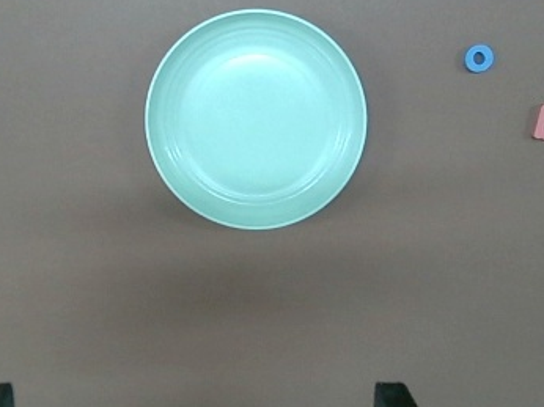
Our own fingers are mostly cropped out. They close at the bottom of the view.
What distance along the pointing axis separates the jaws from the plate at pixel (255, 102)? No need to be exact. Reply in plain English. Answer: It's 406 mm.
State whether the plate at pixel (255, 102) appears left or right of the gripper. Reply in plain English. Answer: Right, I think.
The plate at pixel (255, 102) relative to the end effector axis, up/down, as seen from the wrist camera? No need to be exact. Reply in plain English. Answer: The plate at pixel (255, 102) is 84 mm up.
